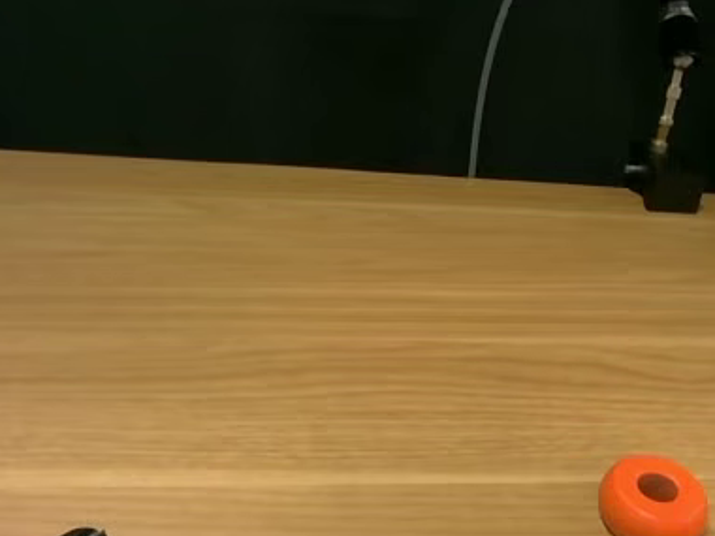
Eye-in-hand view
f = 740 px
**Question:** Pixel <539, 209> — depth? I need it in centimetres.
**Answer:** 56.9 centimeters.

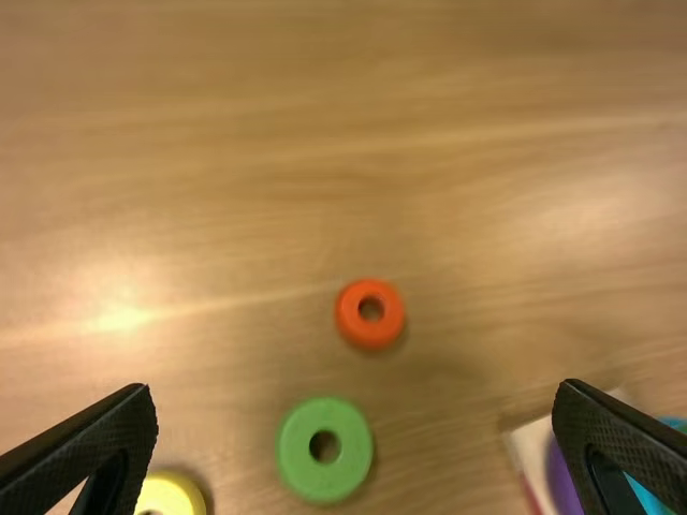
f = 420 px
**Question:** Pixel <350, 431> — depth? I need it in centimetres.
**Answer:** 22.0 centimeters.

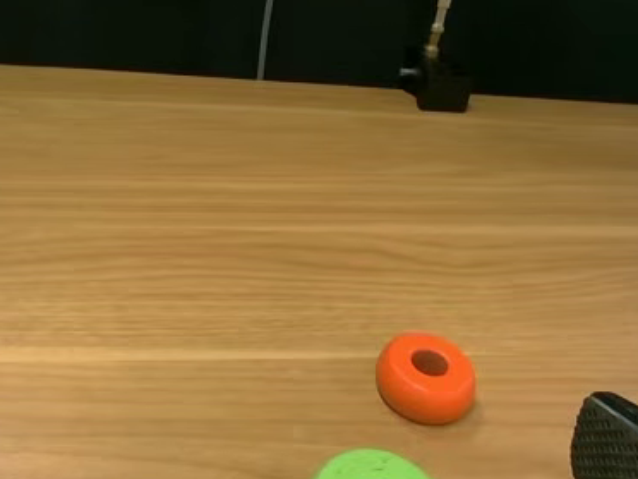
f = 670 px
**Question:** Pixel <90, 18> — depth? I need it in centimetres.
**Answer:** 60.4 centimeters.

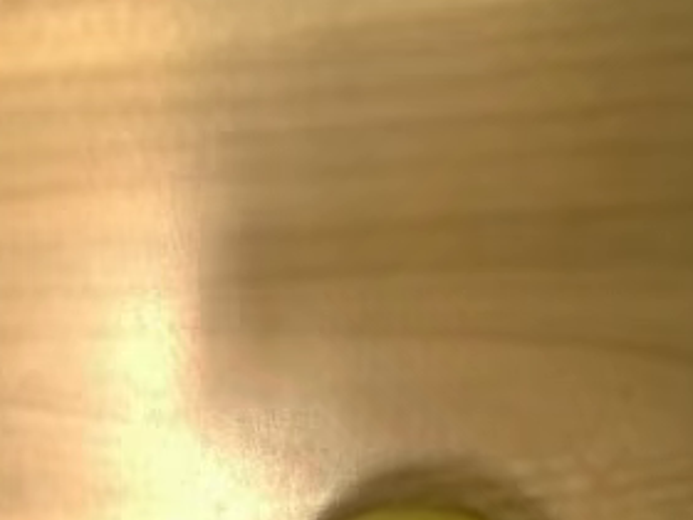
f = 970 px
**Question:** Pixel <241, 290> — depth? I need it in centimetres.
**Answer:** 16.7 centimeters.

